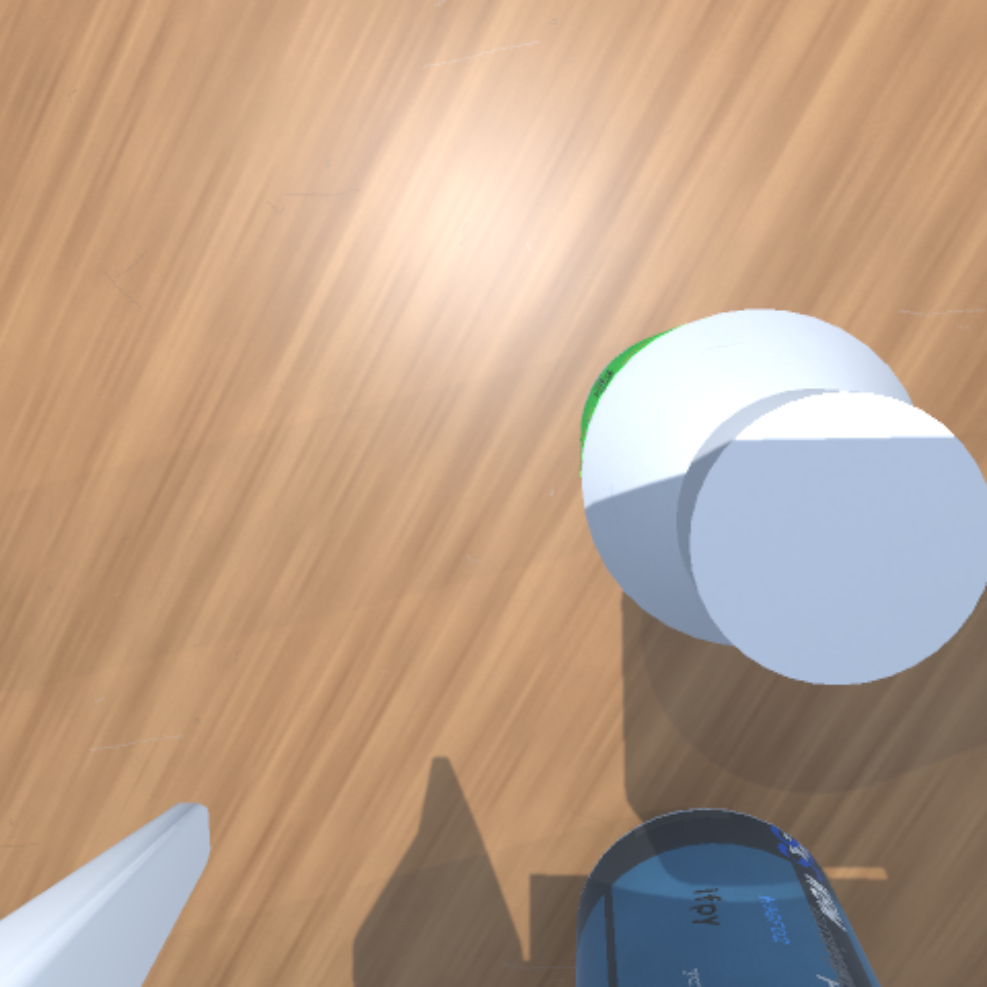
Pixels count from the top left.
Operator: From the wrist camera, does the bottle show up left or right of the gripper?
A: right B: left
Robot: A
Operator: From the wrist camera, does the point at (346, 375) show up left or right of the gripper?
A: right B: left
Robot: B
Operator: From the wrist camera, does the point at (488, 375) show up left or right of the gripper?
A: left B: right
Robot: A
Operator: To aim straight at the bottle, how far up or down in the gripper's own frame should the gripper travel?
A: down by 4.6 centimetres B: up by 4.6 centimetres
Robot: B
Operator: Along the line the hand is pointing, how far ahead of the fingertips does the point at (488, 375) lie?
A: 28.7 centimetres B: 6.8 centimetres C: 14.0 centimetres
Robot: C
